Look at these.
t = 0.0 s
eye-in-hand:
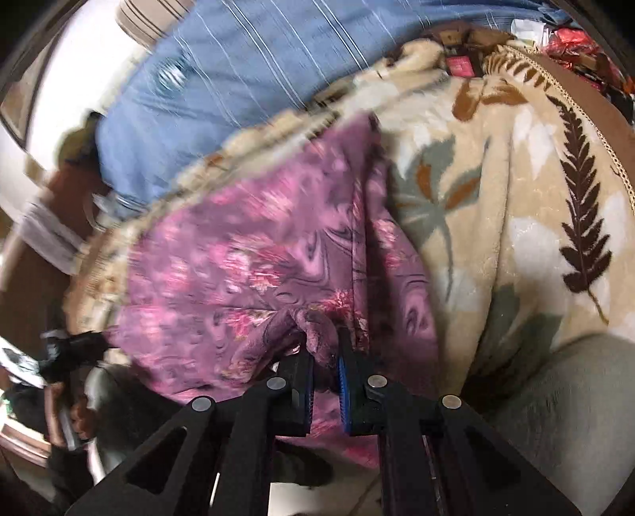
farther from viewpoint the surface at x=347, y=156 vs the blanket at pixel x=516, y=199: The surface at x=347, y=156.
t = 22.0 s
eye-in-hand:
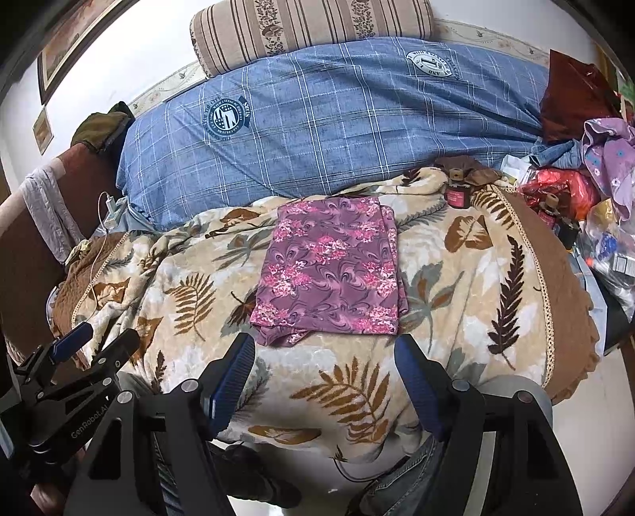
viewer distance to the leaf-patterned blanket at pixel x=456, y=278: 33.5cm.
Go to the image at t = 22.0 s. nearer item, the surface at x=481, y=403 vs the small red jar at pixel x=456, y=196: The surface at x=481, y=403.
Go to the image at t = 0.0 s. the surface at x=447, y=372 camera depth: 12.4cm.
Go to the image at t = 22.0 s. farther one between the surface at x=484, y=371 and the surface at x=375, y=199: The surface at x=375, y=199.
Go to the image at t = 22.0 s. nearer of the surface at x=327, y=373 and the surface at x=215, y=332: The surface at x=327, y=373.
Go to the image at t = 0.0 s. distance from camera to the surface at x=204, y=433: 5.3cm.
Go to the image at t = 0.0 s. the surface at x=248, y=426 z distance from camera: 5.7cm.
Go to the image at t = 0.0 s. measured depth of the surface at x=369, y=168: 18.7cm.
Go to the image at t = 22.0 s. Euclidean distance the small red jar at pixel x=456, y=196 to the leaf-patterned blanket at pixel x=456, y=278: 24.8cm.
